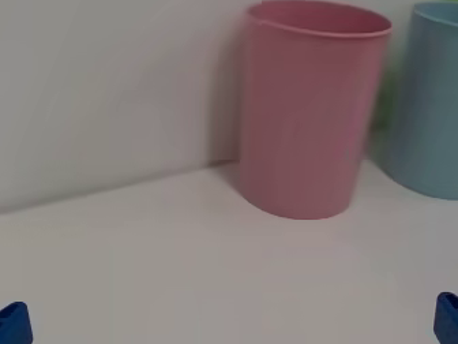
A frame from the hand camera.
- With the gripper opened to 6 cm, will the pink bin fit between the fingers? True or false?
- False.
- length the pink bin please
Measure in centimeters. No need to be exact.
- Roughly 27 cm.
